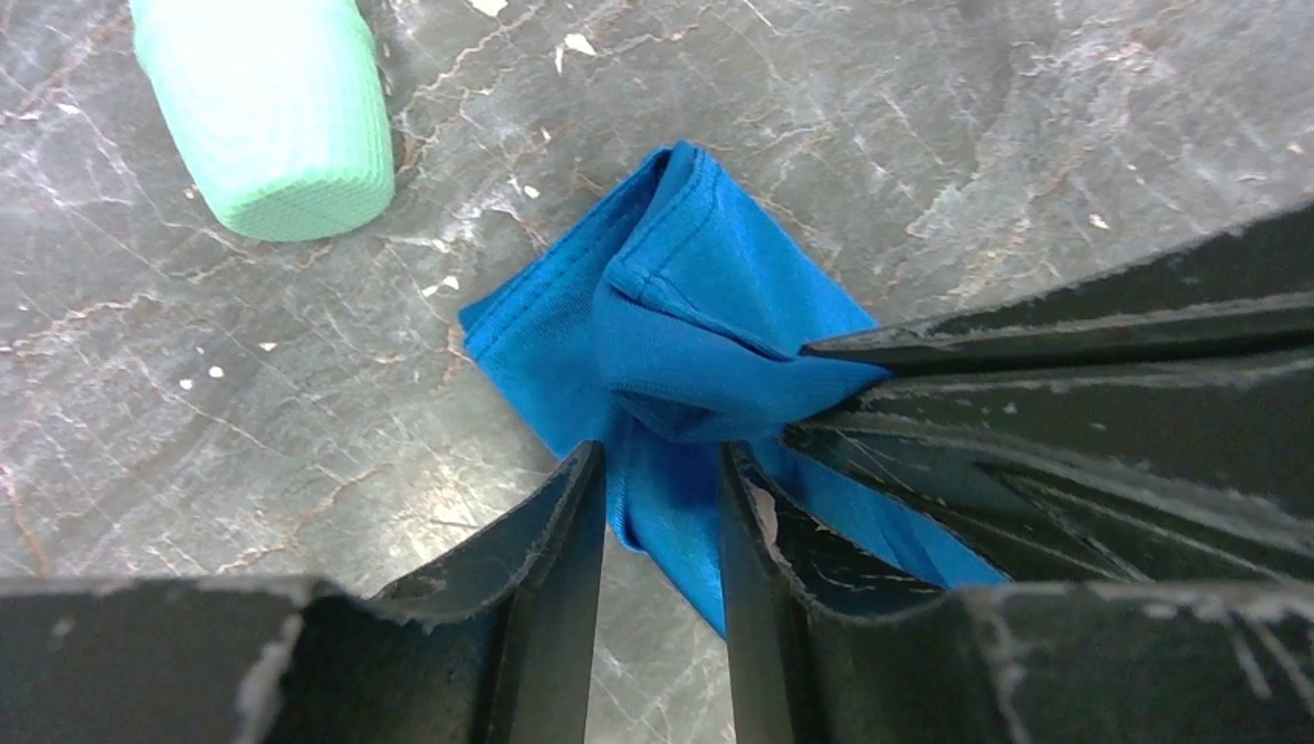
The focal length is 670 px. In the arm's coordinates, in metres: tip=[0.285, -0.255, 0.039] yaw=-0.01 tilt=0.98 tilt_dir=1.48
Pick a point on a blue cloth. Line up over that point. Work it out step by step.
Blue cloth: pixel (636, 340)
Where the gripper would land: (653, 456)
Gap right in the picture ≈ -0.008 m
Gap up in the picture ≈ 0.020 m
Picture right, in the arm's axes = (cos(yaw), sin(yaw)) = (cos(-0.01), sin(-0.01)) = (1.000, -0.010)
Picture up, in the arm's axes = (-sin(yaw), cos(yaw)) = (0.010, 1.000)
Move = gap right * picture right + gap up * picture up = -0.008 * (1.000, -0.010) + 0.020 * (0.010, 1.000) = (-0.008, 0.020) m
Target = tip + move = (0.285, -0.255) + (-0.008, 0.020) = (0.277, -0.235) m
Length of the move = sqrt((-0.008)^2 + 0.020^2) = 0.022 m
Lined up before the move (within 0.02 m)? 0.022 >= 0.02, so no
